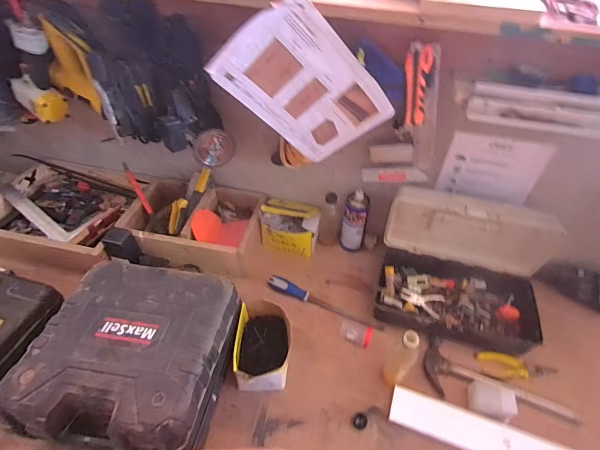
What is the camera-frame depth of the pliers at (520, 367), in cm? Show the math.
Edges: (476, 353), (556, 373)
True size parallel to the image plane ≈ 18.2 cm
Size in the image = √((556 - 476)² + (373 - 353)²) = 82 px
Focal length ≈ 350 px
Depth = focal length · true size / size in the image = 350 · 18.2 / 82 = 77.7 cm
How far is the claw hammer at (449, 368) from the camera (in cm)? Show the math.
Edges: (427, 340), (580, 424)
True size parallel to the image plane ≈ 36.3 cm
Size in the image = √((580 - 427)² + (424 - 340)²) = 175 px
Depth = focal length · true size / size in the image = 350 · 36.3 / 175 = 72.6 cm
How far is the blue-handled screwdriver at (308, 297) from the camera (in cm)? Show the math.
Edges: (267, 279), (383, 329)
True size parallel to the image plane ≈ 31.5 cm
Size in the image = √((383 - 267)² + (329 - 279)²) = 126 px
Depth = focal length · true size / size in the image = 350 · 31.5 / 126 = 87.5 cm
